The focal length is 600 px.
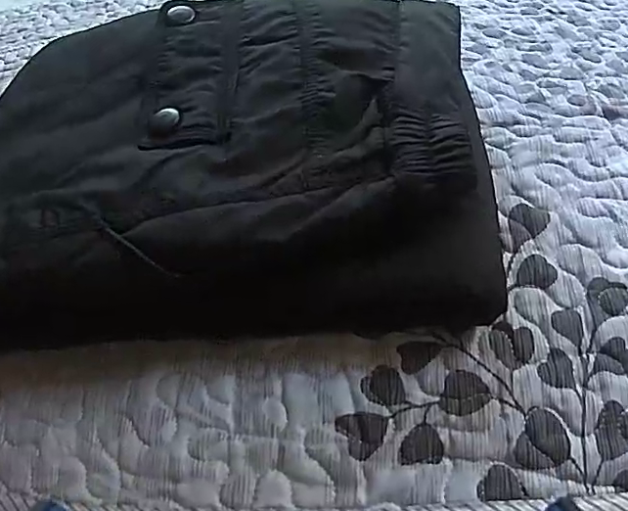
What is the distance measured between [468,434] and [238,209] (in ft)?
0.432

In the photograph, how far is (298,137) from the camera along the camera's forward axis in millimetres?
267

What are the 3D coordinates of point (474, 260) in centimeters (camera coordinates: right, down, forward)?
(6.8, 0.1, 24.8)

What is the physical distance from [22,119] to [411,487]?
11.15 inches

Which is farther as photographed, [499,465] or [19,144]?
[19,144]

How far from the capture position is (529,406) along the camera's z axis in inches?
9.36

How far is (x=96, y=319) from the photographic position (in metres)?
0.260

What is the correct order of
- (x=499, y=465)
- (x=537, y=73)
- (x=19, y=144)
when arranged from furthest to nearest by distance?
(x=537, y=73), (x=19, y=144), (x=499, y=465)

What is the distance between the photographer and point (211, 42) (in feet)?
1.012

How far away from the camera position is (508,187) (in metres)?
0.314

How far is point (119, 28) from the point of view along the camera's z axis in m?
0.337

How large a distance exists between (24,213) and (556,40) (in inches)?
14.97

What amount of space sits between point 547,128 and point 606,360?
15.5 cm

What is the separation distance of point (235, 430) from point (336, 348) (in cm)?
5.8

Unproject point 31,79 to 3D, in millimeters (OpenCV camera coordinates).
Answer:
(-172, -114, 333)

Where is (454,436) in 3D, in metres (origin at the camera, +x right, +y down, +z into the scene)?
(0.059, 0.074, 0.236)

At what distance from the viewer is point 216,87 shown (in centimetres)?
29.4

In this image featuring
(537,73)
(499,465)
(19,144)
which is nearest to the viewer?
(499,465)

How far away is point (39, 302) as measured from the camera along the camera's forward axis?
248mm

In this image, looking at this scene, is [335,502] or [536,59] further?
[536,59]

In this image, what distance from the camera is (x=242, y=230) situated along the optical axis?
0.236 meters

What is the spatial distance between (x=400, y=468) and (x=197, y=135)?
175mm
